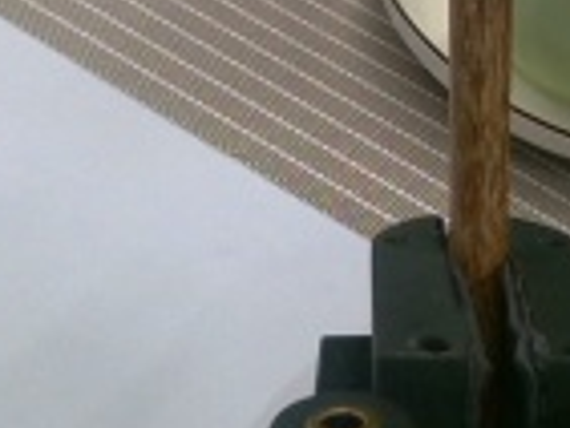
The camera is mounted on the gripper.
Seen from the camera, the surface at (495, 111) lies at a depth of 3.7in.
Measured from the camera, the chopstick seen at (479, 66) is 3.6in away.
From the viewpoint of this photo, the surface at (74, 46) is 12.6in away.
